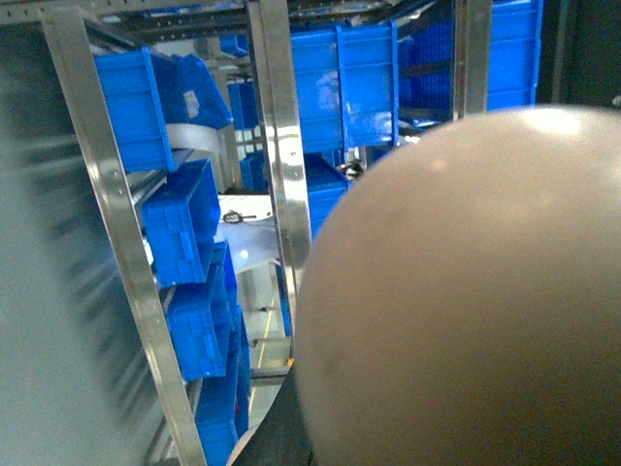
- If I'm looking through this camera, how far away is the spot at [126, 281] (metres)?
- 1.27 metres
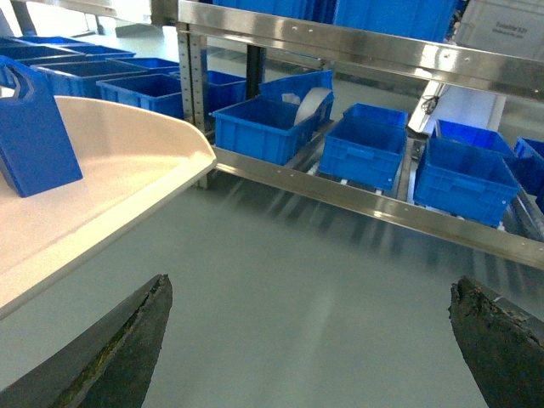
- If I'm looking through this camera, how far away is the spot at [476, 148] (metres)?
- 1.52 metres
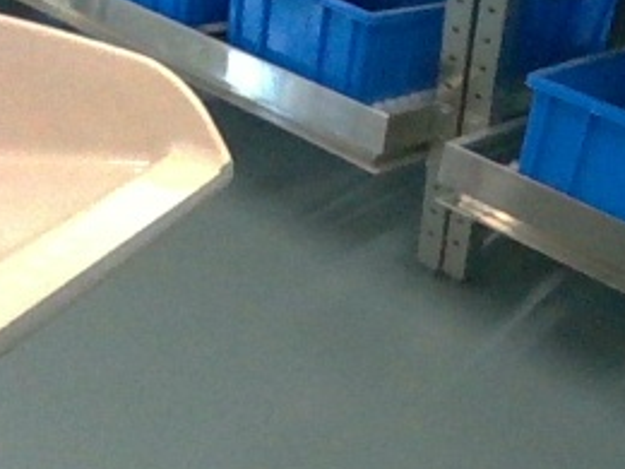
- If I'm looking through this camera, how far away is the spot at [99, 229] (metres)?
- 0.26 metres
